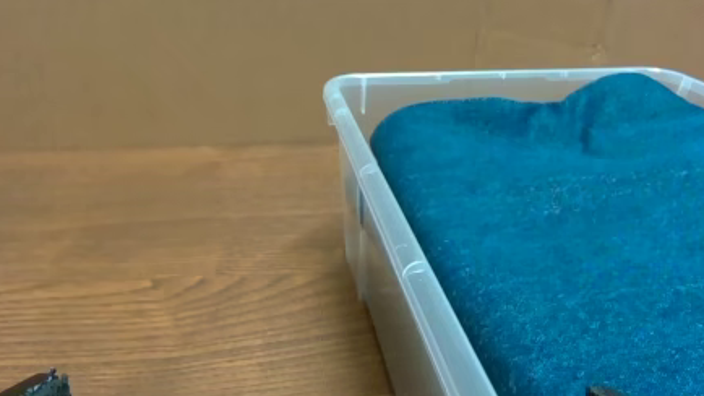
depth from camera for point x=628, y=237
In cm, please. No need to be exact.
~22 cm
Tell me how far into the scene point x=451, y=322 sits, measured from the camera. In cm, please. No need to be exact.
~16 cm
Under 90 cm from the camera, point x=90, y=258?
Yep
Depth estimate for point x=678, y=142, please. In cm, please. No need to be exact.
~30 cm
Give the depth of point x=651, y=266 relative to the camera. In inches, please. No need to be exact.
~8 in
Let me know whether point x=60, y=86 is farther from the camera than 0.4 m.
Yep
